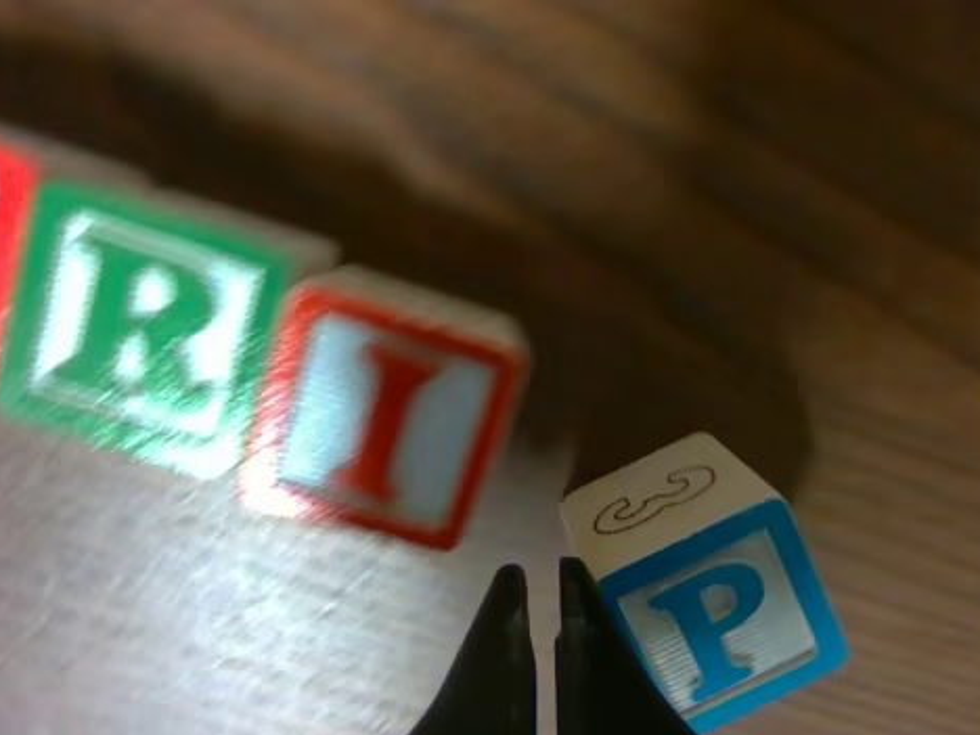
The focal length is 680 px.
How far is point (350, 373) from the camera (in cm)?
8.4
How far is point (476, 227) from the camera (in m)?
0.11
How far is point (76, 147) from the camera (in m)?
0.10
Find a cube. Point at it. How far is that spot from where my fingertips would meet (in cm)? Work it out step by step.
Where the fingertips would meet: pixel (521, 623), depth ~ 9.5 cm
Cube: pixel (681, 524), depth ~ 9.7 cm
Forward = object depth - fingertip depth = 9.7 - 9.5 = 0.2 cm
Right of the fingertips ~ 2.3 cm
Down from the fingertips ~ -1.3 cm
Straight-line distance = sqrt(forward**2 + right**2 + down**2) = sqrt(0.2**2 + 2.3**2 + (-1.3)**2) = 2.6 cm
